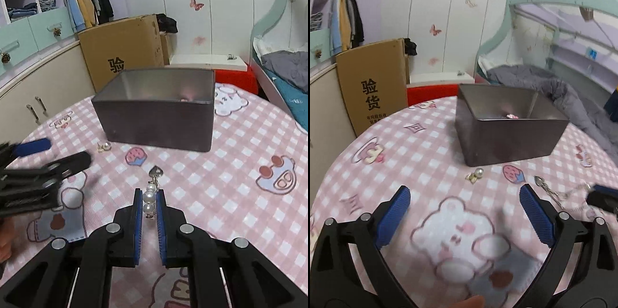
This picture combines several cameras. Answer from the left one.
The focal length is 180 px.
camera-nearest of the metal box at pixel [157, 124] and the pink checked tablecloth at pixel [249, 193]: pink checked tablecloth
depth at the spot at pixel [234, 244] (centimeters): 6.2
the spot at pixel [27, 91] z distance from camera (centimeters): 62.3
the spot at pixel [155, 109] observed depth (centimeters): 18.0
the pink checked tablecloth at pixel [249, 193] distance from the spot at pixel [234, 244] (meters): 0.115
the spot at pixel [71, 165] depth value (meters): 0.142
